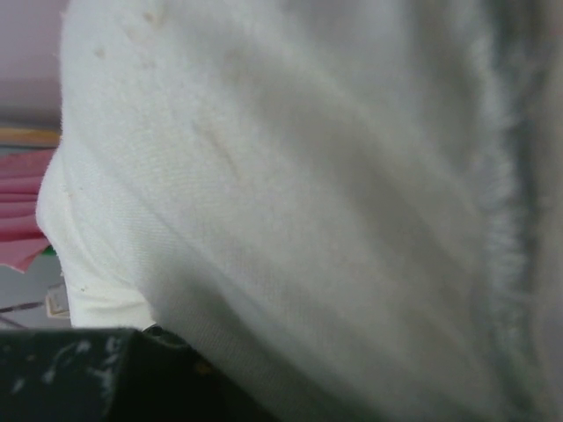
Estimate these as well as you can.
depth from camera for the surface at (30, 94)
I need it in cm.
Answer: I'd say 66.9 centimeters.
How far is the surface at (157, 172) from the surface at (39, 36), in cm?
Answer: Best guess: 62.0 centimeters.
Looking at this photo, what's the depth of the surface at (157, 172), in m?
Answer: It's about 0.068 meters away.
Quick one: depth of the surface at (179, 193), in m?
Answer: Roughly 0.066 meters from the viewpoint.
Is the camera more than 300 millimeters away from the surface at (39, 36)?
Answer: Yes
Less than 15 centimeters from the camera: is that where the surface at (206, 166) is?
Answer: Yes
